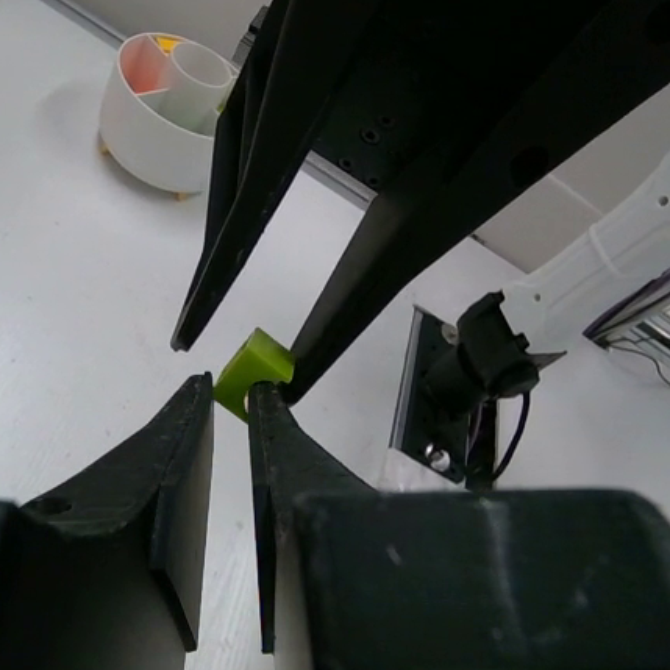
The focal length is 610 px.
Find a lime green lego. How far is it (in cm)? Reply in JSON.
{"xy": [264, 358], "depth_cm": 14.2}
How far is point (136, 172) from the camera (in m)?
0.599
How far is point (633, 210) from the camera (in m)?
0.440
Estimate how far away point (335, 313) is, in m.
0.144
